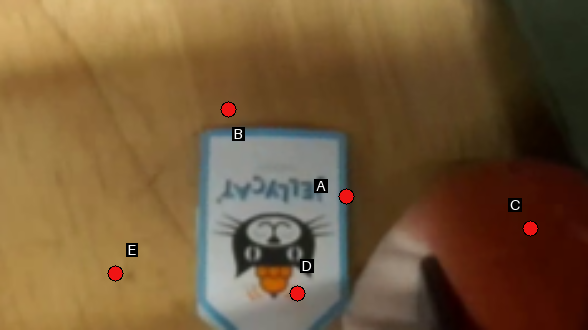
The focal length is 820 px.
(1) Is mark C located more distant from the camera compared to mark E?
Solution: No
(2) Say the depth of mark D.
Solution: Approx. 18.7 cm
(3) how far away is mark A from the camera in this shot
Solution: Approx. 18.5 cm
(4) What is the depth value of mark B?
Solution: Approx. 18.4 cm
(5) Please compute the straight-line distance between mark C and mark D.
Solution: Approx. 6.3 cm
